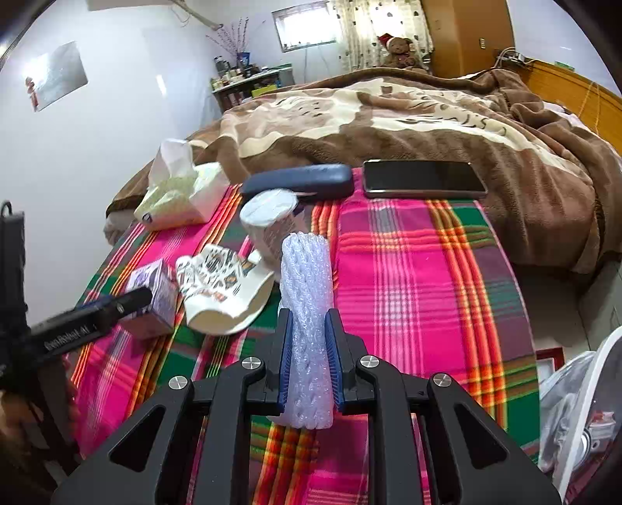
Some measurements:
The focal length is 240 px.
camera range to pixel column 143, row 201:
12.1 inches
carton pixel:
column 156, row 287
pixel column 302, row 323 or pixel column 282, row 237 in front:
pixel column 302, row 323
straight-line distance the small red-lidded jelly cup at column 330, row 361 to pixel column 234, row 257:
small red-lidded jelly cup not visible
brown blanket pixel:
column 388, row 112
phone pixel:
column 424, row 178
